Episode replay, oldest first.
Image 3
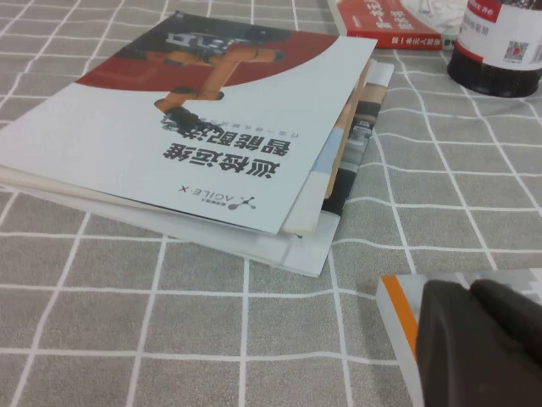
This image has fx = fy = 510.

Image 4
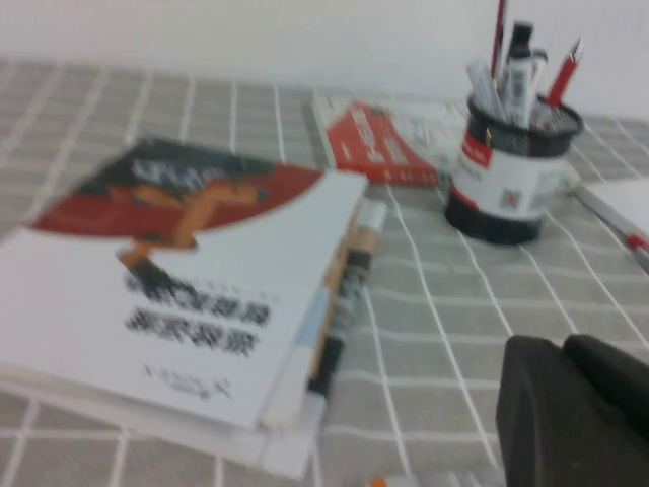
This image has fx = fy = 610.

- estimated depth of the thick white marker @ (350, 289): 0.426 m.
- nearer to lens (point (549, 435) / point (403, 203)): Point (549, 435).
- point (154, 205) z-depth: 0.467 m.
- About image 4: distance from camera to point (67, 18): 0.689 m.
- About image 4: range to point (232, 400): 0.316 m.
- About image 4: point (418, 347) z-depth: 0.390 m.
